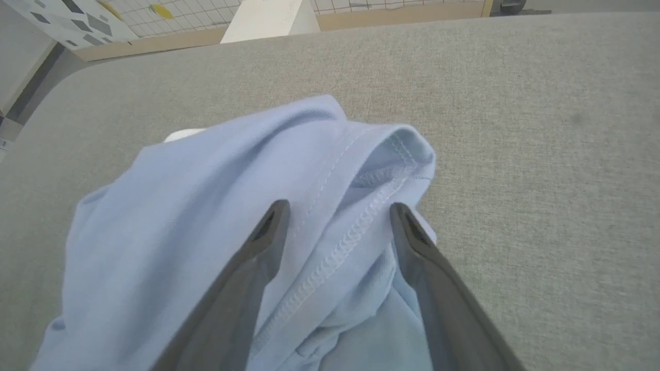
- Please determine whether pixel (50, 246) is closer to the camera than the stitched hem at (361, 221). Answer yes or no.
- no
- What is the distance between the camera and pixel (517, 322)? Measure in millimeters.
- approximately 128 millimeters
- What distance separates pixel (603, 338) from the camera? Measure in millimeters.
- approximately 116 millimeters
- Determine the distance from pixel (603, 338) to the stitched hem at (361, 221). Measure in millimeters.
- approximately 132 millimeters
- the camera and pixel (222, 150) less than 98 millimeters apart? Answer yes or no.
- no
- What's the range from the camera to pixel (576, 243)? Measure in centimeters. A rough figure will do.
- approximately 13 centimeters
